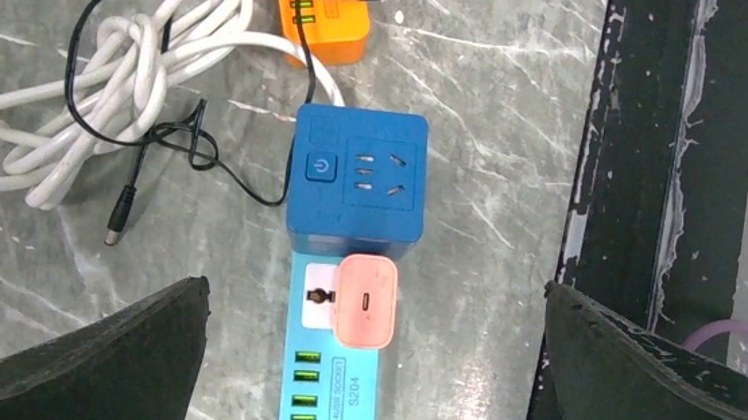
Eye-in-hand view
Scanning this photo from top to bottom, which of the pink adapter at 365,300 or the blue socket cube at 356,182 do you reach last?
the pink adapter
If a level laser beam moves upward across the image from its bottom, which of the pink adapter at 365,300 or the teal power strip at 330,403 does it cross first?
the teal power strip
